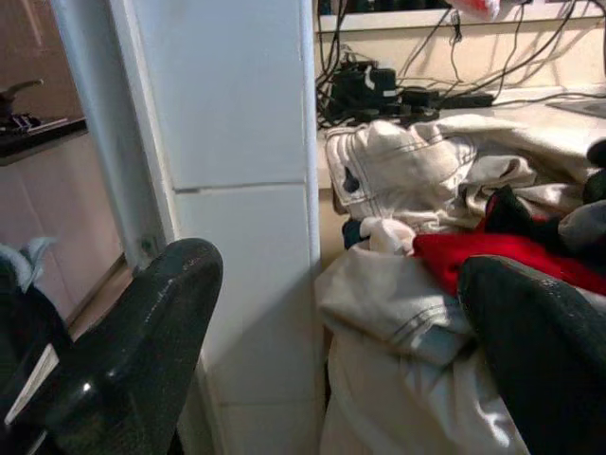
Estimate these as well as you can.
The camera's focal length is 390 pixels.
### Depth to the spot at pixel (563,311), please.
About 7 centimetres

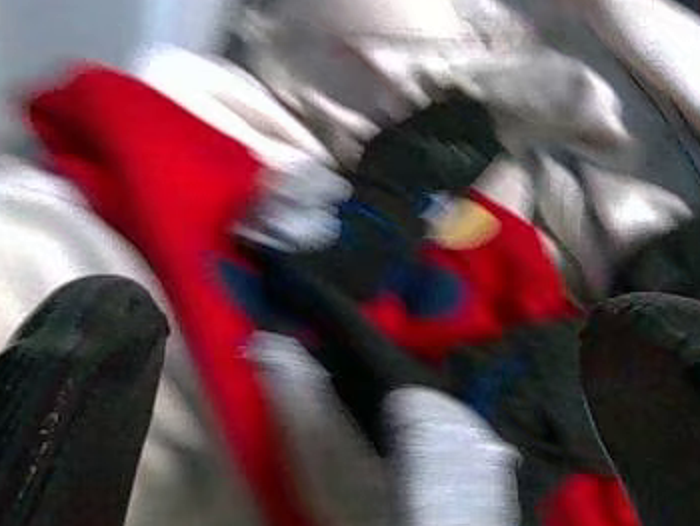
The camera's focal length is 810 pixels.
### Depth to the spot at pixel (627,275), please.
About 25 centimetres

